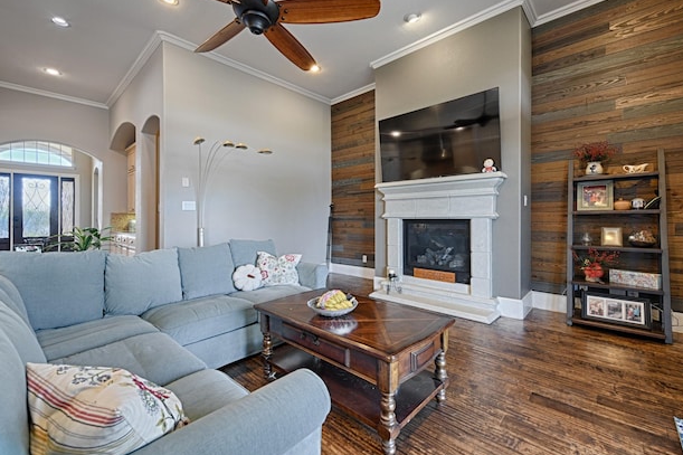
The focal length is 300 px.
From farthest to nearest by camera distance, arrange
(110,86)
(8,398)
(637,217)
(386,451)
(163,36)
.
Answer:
(110,86) → (163,36) → (637,217) → (386,451) → (8,398)

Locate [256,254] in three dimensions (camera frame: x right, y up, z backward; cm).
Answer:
(-88, -28, -308)

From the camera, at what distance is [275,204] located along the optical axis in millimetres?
4841

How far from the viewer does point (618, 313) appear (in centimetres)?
281

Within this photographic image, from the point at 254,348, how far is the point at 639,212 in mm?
3622

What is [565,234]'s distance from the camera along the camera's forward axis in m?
3.34

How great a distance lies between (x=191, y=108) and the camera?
3778 millimetres

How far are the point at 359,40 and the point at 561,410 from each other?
4149mm

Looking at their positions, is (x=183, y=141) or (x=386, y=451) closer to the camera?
(x=386, y=451)

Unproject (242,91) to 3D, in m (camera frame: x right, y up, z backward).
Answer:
(-1.46, 2.00, -4.33)

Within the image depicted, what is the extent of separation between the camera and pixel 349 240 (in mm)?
5652

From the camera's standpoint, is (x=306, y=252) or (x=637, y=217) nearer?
(x=637, y=217)

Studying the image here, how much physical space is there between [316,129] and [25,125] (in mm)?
4891

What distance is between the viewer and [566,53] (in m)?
3.31

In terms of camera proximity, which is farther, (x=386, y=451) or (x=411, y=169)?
(x=411, y=169)

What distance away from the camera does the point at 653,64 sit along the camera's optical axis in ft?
9.44

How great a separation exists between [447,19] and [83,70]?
5227 mm

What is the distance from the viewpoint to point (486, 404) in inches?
70.0

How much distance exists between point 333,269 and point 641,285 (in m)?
4.31

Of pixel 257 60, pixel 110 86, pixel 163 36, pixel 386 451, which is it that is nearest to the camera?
pixel 386 451

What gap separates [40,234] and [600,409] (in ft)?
37.1

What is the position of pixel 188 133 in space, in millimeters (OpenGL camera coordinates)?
(-1948, 1195, -3755)

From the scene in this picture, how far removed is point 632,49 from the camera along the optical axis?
2973mm
